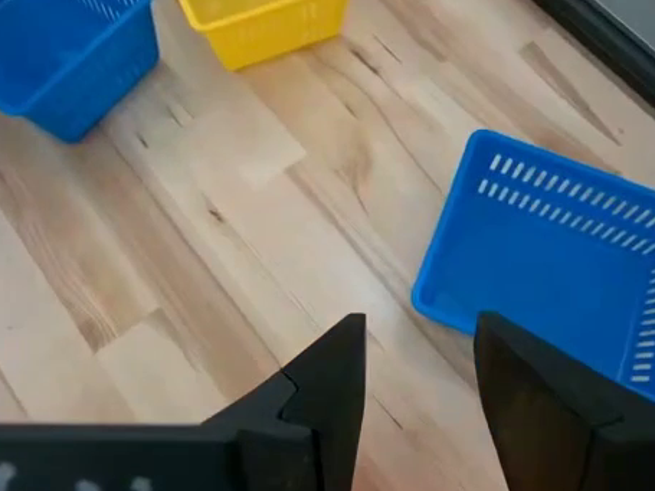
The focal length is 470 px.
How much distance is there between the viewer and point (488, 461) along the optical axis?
24.7cm

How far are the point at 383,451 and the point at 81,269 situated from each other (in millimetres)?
210

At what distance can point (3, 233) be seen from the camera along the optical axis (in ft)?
1.028

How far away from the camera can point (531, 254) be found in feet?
0.944

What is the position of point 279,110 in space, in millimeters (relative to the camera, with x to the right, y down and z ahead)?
(-32, -95, 337)

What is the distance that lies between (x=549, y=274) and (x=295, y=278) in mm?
157

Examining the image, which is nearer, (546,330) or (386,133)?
(546,330)

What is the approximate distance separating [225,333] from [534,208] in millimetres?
203

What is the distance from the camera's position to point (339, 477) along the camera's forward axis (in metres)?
0.076

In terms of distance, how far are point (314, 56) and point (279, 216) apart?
13.1 centimetres

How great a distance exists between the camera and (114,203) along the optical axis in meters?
0.317

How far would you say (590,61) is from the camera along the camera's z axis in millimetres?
343

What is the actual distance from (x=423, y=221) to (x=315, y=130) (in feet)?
0.324

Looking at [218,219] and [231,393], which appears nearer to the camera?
[231,393]

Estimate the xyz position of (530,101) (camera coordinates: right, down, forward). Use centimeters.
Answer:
(14.8, -10.5, 33.2)

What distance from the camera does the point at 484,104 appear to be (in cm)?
33.2

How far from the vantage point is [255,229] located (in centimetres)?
30.5

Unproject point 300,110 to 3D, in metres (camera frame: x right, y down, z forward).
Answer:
(-0.018, -0.095, 0.337)

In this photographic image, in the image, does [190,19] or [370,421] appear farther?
[190,19]

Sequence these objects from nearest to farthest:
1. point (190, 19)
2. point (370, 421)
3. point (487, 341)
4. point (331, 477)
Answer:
point (331, 477) → point (487, 341) → point (370, 421) → point (190, 19)

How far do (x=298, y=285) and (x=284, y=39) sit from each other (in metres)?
0.178

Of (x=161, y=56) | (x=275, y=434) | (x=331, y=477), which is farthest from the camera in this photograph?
(x=161, y=56)

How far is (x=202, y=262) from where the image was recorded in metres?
0.299
